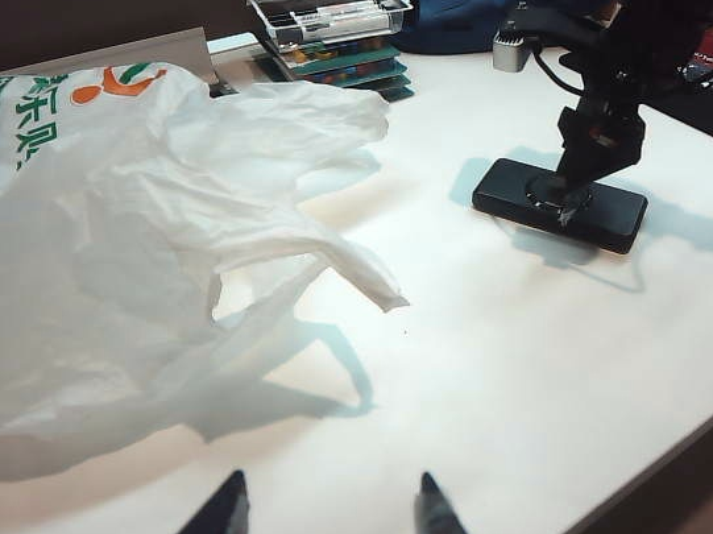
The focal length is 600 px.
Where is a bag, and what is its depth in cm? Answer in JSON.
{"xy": [119, 187], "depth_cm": 28.5}
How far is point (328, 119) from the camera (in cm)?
49.1
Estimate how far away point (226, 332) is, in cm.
30.6
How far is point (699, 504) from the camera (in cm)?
104.4
